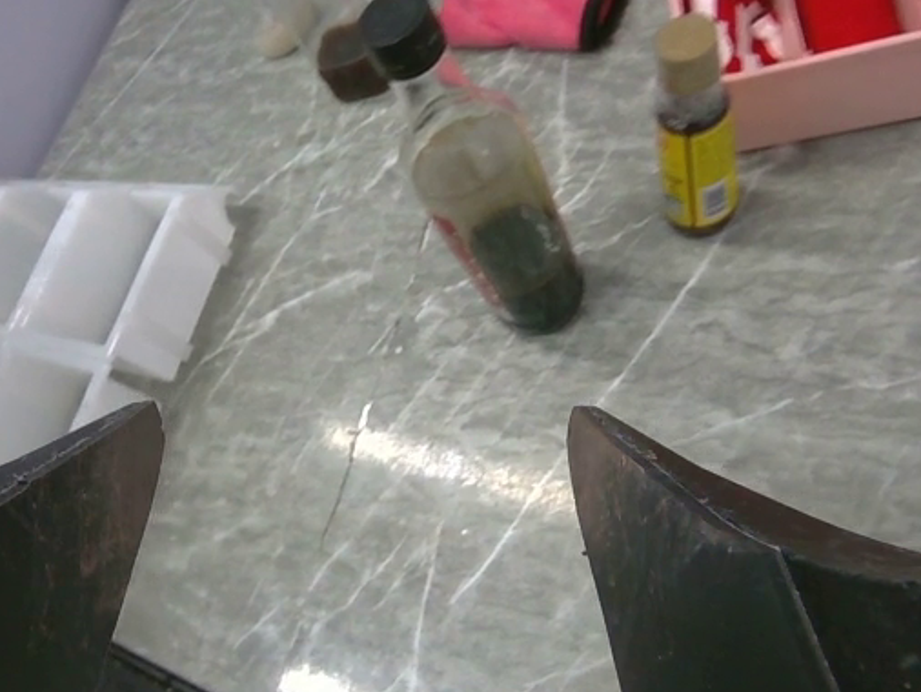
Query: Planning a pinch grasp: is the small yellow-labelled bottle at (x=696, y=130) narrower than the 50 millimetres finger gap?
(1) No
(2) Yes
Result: (2) Yes
